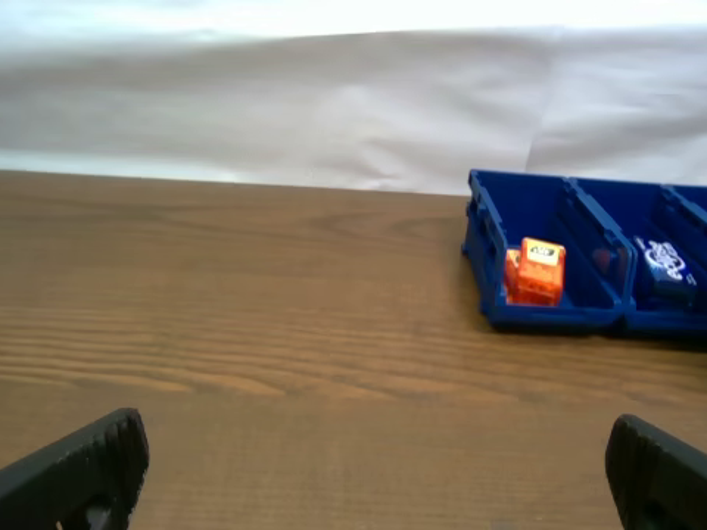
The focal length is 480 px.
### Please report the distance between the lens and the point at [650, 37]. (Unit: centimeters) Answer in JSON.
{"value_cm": 50.6}

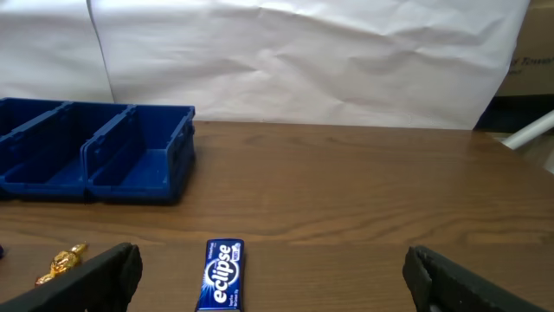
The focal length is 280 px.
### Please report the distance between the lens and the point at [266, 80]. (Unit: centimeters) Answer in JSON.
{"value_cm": 57.0}

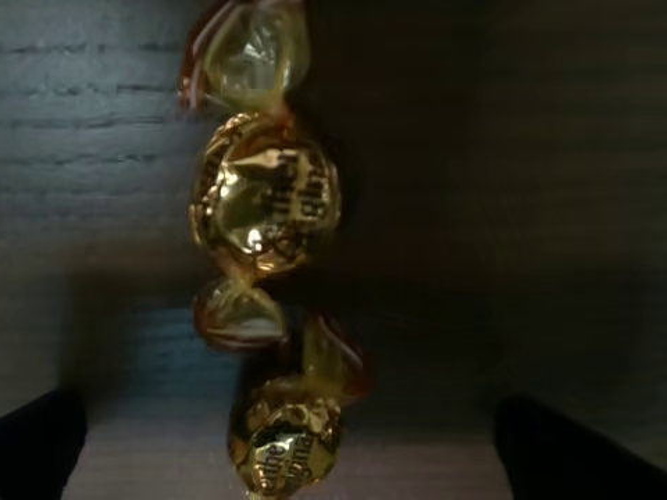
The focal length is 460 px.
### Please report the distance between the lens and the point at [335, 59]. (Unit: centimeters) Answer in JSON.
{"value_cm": 7.0}

